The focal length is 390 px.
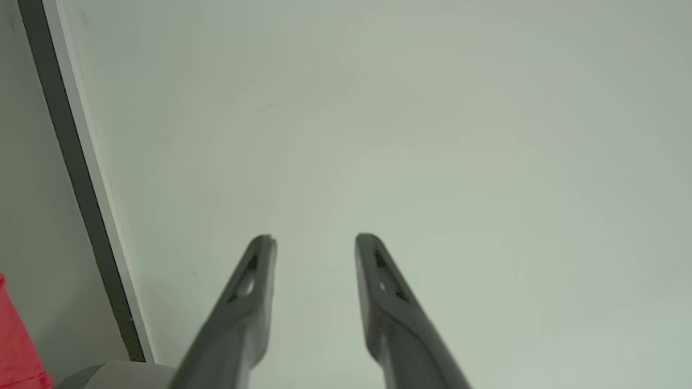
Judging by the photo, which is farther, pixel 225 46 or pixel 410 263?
pixel 410 263

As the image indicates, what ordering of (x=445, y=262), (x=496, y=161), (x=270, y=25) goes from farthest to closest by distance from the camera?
1. (x=445, y=262)
2. (x=496, y=161)
3. (x=270, y=25)

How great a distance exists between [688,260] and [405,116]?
0.606m

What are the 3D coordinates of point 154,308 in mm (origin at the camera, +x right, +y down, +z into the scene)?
(-428, 257, 832)

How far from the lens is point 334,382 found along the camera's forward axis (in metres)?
0.941

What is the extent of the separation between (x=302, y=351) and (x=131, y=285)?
411mm

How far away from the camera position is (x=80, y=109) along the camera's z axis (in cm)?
61.4

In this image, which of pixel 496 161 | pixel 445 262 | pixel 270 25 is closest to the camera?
pixel 270 25

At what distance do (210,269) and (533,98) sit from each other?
656 millimetres

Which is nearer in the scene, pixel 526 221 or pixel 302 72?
pixel 302 72

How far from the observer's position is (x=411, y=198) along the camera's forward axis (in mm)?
710

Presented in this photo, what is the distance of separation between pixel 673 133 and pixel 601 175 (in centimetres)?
11.5

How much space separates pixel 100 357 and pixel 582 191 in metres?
1.012

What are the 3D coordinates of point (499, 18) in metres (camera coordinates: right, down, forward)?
(0.213, -0.246, 0.579)

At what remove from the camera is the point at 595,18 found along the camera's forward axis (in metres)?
0.579

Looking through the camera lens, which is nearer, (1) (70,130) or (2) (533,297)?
(1) (70,130)

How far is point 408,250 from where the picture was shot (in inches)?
29.93

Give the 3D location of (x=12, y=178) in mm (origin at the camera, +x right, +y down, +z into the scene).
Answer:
(-514, -27, 550)

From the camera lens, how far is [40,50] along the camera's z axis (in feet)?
1.890

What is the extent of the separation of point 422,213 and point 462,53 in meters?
0.272

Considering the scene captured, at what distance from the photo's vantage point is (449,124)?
0.650 metres

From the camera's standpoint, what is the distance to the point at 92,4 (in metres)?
0.552

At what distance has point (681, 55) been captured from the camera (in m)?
0.599
